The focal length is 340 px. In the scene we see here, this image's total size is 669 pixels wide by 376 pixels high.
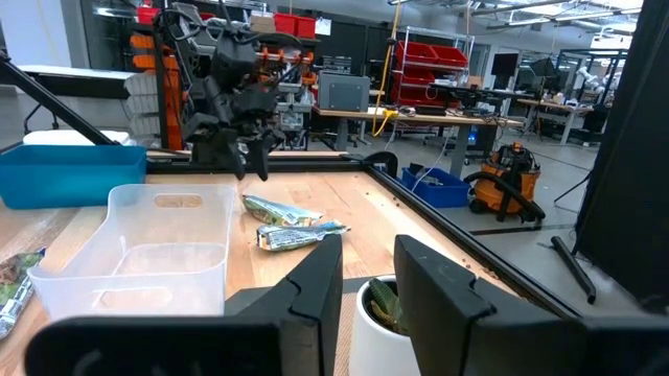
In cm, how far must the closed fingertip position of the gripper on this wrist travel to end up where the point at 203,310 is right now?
23.0

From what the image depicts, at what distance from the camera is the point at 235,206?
572 mm

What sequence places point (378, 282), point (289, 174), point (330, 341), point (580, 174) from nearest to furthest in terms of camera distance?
point (330, 341)
point (378, 282)
point (289, 174)
point (580, 174)

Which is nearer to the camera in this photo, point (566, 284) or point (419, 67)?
point (566, 284)

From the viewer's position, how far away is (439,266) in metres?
0.08

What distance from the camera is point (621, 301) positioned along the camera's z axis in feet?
5.95

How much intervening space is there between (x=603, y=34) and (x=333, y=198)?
6353mm

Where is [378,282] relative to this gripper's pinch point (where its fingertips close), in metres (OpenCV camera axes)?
(0.023, 0.055, 0.159)

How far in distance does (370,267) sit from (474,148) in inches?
144.31

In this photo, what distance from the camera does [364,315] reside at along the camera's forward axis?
0.790ft

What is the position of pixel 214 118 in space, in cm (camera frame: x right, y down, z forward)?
(-18.5, -10.9, 51.4)

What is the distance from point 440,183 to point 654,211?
146.1 cm

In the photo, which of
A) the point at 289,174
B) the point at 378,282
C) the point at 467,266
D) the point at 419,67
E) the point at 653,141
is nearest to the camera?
the point at 378,282

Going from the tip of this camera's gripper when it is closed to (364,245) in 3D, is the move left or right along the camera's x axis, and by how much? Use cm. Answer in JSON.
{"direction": "right", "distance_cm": 2.9}

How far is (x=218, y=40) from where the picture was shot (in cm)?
53.0

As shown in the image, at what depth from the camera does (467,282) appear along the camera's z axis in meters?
0.07

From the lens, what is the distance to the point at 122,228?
404 mm

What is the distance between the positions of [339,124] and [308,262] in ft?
8.89

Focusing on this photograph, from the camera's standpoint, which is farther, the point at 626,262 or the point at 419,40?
the point at 419,40

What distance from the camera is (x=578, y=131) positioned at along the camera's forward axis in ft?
17.18

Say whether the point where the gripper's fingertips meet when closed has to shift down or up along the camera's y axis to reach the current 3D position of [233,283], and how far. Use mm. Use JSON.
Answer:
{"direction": "down", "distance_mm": 86}

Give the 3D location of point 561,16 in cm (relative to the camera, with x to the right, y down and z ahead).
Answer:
(325.5, -251.3, 484.0)

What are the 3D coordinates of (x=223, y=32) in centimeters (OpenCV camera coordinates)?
(-17.9, -24.9, 53.4)

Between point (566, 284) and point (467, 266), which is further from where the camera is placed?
point (566, 284)

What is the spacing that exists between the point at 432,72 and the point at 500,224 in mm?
2857

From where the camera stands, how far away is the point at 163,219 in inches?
16.81

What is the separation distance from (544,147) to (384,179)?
5.51 metres
